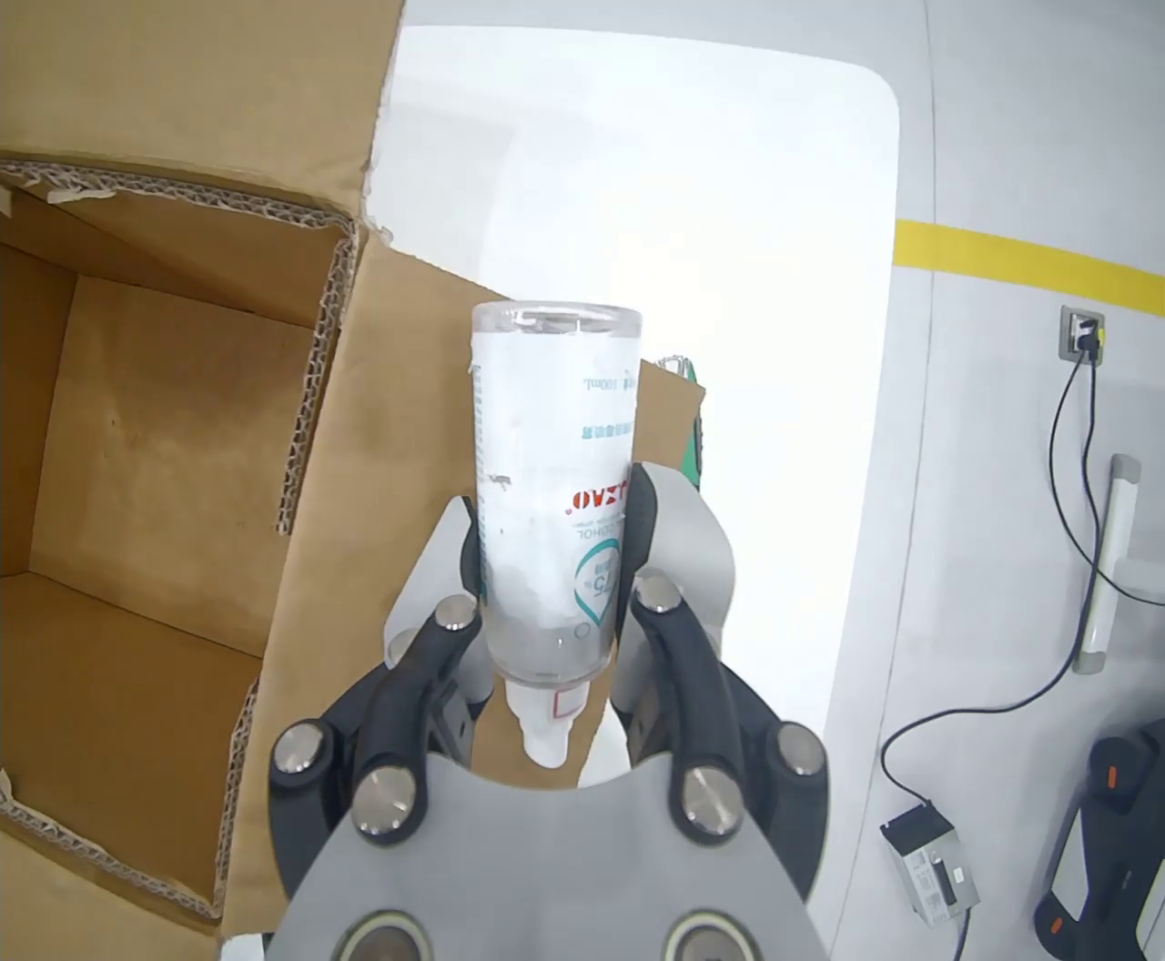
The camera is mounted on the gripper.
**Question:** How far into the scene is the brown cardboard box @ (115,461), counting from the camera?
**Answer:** The brown cardboard box @ (115,461) has a depth from the camera of 27.6 centimeters.

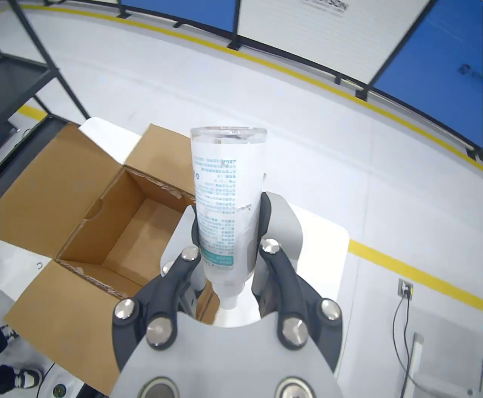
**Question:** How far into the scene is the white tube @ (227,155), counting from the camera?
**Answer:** The white tube @ (227,155) has a depth from the camera of 8.4 centimeters.

